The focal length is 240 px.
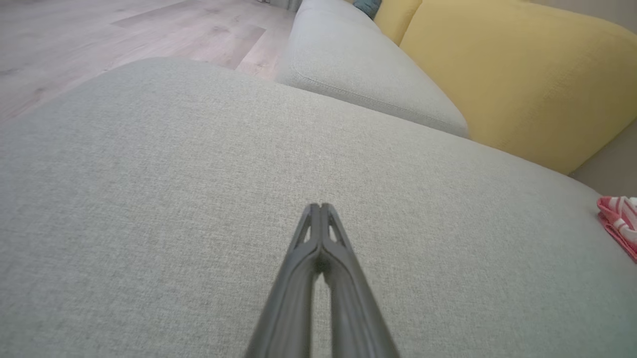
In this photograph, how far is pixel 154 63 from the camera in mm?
356

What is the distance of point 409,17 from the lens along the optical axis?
142.6 cm

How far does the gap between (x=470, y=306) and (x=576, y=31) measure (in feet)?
2.459

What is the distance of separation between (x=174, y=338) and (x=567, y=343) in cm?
31.6

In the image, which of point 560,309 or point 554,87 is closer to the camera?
point 560,309

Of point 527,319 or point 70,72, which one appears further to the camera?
point 70,72

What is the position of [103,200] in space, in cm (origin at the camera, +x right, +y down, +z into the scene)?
(-15.7, 0.7, 17.2)

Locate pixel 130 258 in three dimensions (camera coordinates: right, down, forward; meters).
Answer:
(-0.120, 0.044, 0.152)

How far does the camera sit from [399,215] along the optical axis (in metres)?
0.243

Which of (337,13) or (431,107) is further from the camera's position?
(337,13)

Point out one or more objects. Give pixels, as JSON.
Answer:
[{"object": "garment", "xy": [620, 222]}]

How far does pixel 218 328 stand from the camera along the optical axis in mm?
143

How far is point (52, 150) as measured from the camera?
0.190 metres

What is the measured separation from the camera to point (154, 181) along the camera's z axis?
194 mm

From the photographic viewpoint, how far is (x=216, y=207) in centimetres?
19.3

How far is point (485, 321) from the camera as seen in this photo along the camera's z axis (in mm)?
193

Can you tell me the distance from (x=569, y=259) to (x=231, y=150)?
40.7cm

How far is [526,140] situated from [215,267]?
0.800 m
